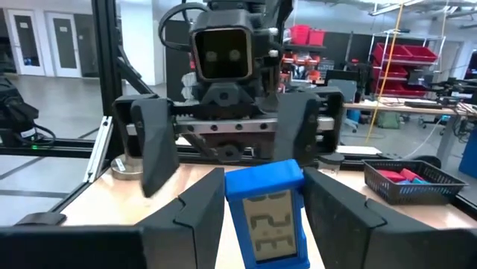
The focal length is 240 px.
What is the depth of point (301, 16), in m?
4.419
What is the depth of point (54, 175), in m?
2.070
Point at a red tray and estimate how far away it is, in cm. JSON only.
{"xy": [401, 55], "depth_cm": 415.4}
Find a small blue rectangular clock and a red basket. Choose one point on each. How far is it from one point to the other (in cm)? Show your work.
Small blue rectangular clock: pixel (264, 196), depth ≈ 10.3 cm
Red basket: pixel (300, 30), depth ≈ 199.3 cm
Gap in the image plane ≈ 102.4 cm
Depth gap = 199.3 - 10.3 = 189.0 cm
Distance = √(gap in the image plane² + depth gap²) = √(102.4² + 189.0²) = 215.0 cm
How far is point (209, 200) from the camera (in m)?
0.073
